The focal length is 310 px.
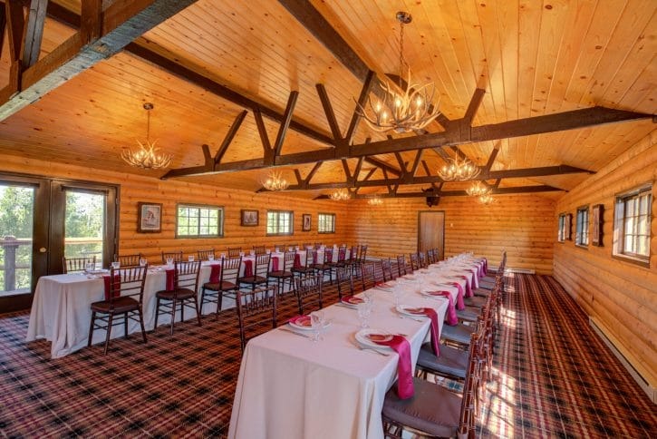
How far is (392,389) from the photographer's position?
1.93 meters

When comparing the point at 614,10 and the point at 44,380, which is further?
the point at 44,380

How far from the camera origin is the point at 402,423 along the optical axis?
5.73 feet

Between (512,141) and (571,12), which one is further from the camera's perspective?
(512,141)

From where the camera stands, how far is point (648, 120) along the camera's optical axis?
2.88 m

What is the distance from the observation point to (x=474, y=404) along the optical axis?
66.6 inches

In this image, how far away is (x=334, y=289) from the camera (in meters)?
7.18

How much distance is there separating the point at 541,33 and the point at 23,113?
19.9 ft

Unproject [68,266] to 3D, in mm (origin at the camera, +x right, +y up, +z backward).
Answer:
(-4373, -785, -5145)

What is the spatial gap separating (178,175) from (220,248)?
2712 mm

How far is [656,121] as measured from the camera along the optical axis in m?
2.84

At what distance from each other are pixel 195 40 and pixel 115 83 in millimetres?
1427

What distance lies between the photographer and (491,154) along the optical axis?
6094 millimetres

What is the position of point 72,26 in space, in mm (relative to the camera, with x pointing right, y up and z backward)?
(-2493, 1872, -2975)

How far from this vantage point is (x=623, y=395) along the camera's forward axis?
3.02 m

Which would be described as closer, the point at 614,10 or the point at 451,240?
the point at 614,10

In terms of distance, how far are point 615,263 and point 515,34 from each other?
3852 mm

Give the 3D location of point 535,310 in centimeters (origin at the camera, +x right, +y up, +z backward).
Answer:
(400, -176, -593)

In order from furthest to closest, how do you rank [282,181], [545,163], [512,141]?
1. [282,181]
2. [545,163]
3. [512,141]

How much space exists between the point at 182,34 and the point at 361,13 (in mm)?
2064

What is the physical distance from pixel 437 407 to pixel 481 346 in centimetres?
49

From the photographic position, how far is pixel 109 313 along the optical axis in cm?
362

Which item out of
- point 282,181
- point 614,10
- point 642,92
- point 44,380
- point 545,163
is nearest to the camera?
point 614,10
